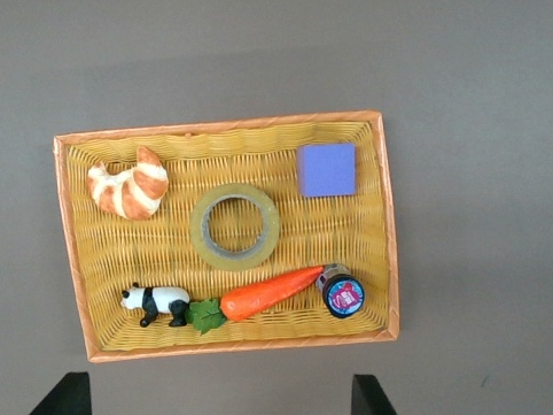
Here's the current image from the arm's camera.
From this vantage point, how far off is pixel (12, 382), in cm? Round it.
59 centimeters or so.
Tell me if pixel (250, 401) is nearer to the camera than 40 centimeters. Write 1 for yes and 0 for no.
0
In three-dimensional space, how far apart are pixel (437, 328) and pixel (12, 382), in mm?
Just about 603 millimeters.
